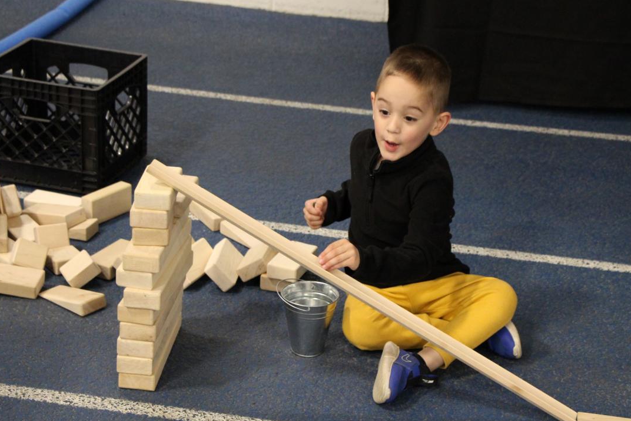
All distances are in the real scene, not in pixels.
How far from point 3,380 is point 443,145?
2.83 meters

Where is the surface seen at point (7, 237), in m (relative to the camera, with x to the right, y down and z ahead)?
(-1.18, 0.10, 3.20)

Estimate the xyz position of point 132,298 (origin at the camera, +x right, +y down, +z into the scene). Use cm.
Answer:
(-54, 26, 246)

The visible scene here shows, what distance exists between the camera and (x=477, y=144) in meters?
4.74

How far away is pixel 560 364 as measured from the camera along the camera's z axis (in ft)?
9.52

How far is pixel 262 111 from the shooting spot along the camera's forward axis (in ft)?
16.2

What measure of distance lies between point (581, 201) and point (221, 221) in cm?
180

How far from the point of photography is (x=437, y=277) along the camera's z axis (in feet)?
9.67

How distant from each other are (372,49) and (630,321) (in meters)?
3.46

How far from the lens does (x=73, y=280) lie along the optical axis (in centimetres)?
306

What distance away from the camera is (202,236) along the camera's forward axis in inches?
140

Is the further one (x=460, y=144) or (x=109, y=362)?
(x=460, y=144)

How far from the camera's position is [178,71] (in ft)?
17.8

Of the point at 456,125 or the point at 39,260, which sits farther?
the point at 456,125

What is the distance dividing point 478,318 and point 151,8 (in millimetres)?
4656

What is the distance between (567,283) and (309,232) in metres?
1.10

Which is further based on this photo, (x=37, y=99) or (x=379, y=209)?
(x=37, y=99)

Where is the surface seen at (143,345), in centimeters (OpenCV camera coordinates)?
(-52, 41, 252)

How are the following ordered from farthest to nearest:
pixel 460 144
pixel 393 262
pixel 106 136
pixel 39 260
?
pixel 460 144
pixel 106 136
pixel 39 260
pixel 393 262

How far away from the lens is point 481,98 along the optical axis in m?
5.26

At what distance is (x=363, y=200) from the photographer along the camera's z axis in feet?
9.41

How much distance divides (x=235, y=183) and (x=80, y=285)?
113cm

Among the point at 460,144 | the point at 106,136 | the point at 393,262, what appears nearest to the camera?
the point at 393,262
